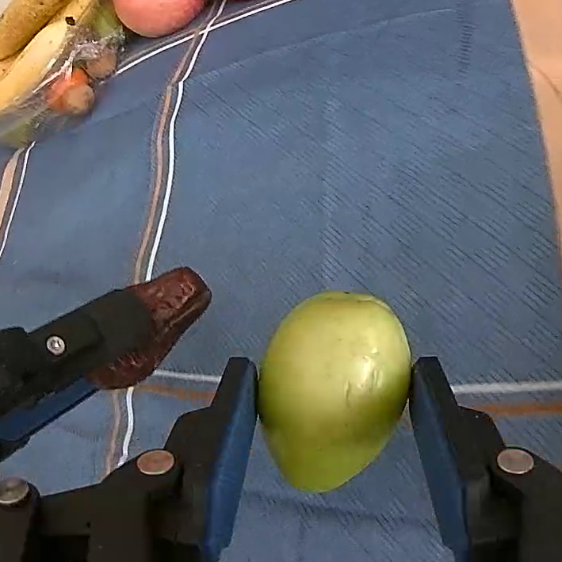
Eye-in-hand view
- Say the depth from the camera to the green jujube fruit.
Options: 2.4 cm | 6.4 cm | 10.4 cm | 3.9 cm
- 10.4 cm
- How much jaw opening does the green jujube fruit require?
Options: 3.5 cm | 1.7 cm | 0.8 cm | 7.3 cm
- 3.5 cm
